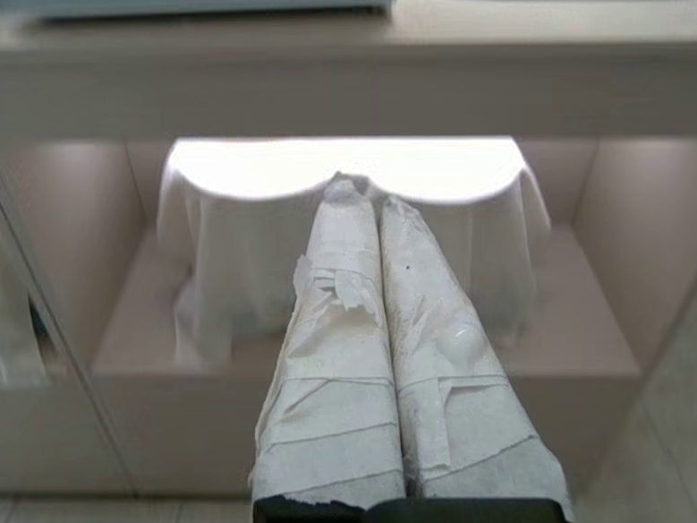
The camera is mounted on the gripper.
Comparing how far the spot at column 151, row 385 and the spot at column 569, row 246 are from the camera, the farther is the spot at column 569, row 246.
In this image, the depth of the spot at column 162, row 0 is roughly 0.535 metres.
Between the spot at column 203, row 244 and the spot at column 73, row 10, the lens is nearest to the spot at column 73, row 10.
